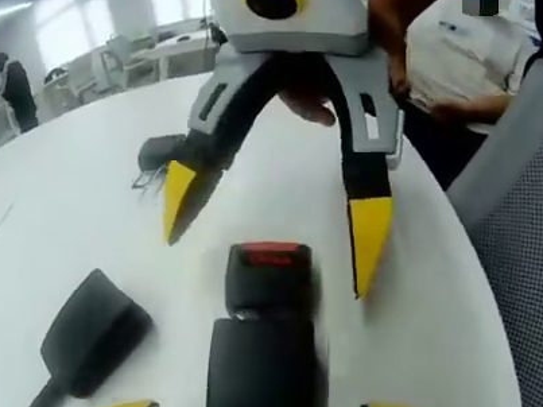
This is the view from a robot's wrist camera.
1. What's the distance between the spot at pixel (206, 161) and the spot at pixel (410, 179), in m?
They're about 0.212 meters apart.
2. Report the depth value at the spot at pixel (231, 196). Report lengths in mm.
Roughly 256 millimeters.
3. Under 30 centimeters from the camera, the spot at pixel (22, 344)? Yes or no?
Yes
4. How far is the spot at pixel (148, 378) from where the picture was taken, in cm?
It's 13.3 centimeters away.
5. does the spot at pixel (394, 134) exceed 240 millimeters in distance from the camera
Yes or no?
No
